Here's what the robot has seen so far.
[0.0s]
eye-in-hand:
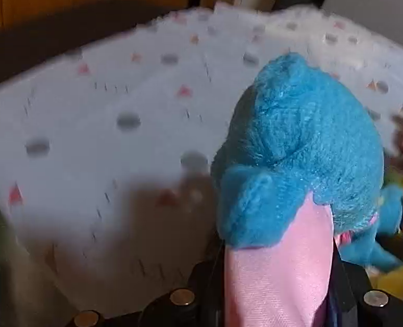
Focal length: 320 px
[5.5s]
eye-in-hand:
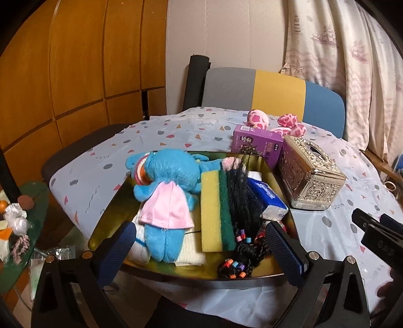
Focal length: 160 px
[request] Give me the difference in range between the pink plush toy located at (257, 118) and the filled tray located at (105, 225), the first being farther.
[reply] roughly 21.8 centimeters
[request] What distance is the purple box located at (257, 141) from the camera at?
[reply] roughly 33.3 centimeters
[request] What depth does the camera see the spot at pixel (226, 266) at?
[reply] roughly 16.6 centimeters
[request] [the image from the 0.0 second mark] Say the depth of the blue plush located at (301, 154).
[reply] roughly 9.5 centimeters
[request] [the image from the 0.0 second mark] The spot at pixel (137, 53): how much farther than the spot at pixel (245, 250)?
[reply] roughly 44.9 centimeters
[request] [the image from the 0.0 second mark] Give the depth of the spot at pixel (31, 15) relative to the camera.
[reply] roughly 66.8 centimeters
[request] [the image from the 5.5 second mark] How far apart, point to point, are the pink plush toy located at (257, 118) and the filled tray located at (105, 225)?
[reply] roughly 46.0 centimeters
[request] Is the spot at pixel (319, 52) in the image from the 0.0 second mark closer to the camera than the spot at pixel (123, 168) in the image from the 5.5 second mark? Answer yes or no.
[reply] no
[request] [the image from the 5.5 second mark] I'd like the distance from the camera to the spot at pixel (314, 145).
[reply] roughly 30.8 centimeters
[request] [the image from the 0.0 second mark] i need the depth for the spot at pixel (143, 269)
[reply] roughly 25.9 centimeters
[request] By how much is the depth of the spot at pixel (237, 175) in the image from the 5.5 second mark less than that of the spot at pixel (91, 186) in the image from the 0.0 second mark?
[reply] 10.7 centimeters
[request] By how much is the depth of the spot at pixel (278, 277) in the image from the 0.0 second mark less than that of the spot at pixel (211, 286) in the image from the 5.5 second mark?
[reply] 7.7 centimeters
